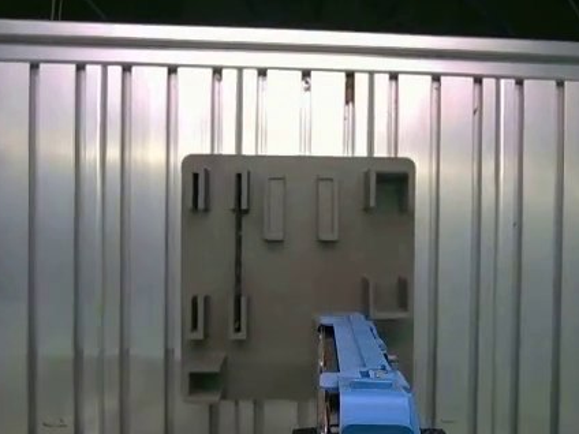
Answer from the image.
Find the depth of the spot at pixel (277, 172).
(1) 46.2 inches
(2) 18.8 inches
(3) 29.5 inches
2
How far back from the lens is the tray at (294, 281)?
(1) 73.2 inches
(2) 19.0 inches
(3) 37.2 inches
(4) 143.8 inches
2
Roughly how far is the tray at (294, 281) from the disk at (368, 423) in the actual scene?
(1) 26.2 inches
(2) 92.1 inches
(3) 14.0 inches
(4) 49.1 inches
3
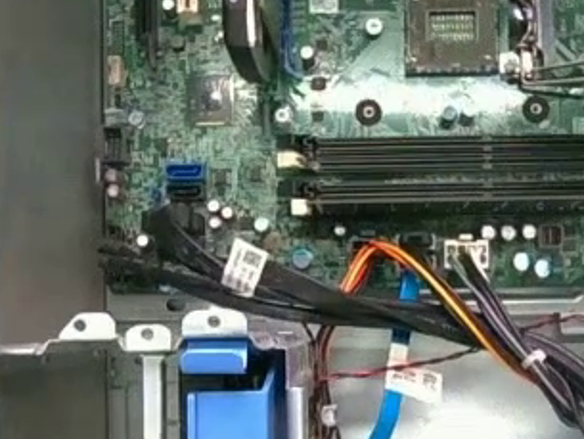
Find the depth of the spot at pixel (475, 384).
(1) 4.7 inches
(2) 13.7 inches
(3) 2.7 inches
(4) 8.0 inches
2
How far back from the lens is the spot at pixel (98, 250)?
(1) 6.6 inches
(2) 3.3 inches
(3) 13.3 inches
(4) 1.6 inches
3
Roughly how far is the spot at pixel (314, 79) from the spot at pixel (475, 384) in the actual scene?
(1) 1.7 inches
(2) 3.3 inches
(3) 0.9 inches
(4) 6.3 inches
4
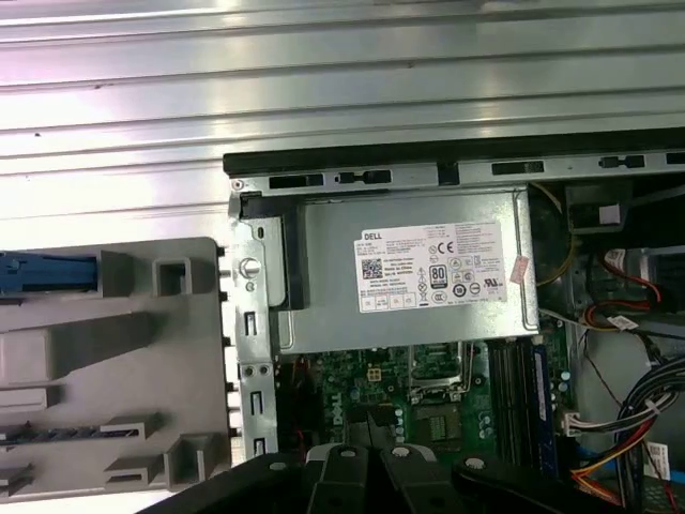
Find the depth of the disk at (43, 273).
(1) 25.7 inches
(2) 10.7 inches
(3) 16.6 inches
2
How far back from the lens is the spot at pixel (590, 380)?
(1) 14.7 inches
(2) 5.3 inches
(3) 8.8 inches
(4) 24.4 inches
1
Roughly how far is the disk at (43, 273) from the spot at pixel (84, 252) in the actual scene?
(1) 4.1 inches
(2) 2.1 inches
1
